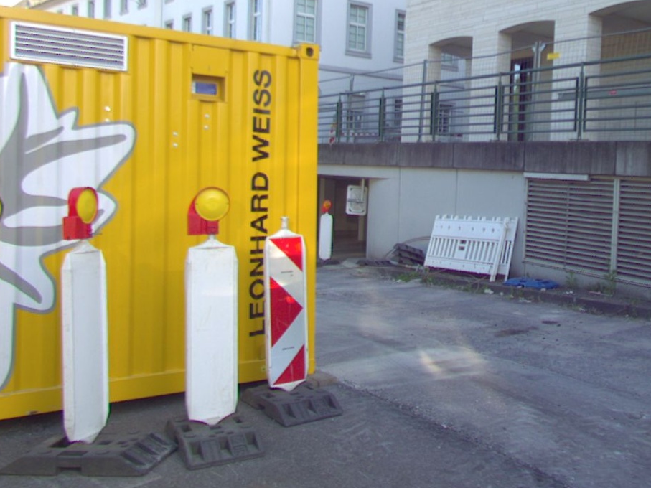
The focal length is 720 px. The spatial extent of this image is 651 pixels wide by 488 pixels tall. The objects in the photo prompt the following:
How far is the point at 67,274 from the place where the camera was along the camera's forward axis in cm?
504

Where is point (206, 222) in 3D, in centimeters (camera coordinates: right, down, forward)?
(-84, -16, 545)

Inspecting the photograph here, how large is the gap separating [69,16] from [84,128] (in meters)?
0.71

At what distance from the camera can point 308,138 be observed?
18.6 ft

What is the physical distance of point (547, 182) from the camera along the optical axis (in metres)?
11.2

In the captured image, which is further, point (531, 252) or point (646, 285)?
point (531, 252)

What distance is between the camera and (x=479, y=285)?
1178 cm

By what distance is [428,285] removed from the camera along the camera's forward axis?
12943 millimetres

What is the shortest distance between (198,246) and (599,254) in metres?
7.52

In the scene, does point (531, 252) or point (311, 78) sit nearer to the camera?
point (311, 78)

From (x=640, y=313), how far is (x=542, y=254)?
9.16ft

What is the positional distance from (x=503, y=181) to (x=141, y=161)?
8225mm

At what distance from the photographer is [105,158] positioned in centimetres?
510

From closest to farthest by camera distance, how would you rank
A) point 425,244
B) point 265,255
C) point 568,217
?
point 265,255, point 568,217, point 425,244

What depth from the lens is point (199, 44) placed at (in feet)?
17.3

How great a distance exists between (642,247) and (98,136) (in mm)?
7486

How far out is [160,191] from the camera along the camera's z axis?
17.2 feet

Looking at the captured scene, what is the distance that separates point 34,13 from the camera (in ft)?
15.9

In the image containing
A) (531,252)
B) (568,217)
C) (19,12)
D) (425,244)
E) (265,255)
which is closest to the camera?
(19,12)

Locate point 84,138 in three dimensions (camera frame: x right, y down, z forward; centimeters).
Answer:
(-154, -68, 500)

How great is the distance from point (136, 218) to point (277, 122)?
1213 millimetres

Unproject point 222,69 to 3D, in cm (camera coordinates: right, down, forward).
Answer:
(-73, -124, 537)
